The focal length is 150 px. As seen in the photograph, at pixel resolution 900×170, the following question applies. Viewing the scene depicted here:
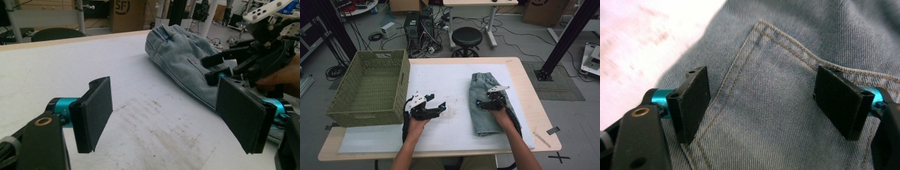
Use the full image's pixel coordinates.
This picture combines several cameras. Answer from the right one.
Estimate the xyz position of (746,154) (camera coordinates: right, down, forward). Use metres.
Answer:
(-0.002, 0.045, 0.100)

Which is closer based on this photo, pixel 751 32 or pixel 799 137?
pixel 799 137

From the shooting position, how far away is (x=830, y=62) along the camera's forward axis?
118mm

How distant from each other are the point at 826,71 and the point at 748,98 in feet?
0.183

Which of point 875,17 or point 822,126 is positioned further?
point 875,17

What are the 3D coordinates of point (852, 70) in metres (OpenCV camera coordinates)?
(0.075, -0.010, 0.112)

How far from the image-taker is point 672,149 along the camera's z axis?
0.091m

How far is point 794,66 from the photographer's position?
0.126 m

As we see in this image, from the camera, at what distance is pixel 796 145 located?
0.105m

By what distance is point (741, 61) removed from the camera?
12.4cm

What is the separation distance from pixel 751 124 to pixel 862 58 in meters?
0.098

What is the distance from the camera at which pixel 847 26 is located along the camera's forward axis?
11.7 cm

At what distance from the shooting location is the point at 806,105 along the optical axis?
113mm

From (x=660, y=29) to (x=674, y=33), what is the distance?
0.019 meters

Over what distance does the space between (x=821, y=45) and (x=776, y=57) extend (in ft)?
0.125

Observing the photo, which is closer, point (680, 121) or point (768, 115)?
point (680, 121)

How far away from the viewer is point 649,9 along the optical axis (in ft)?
0.603
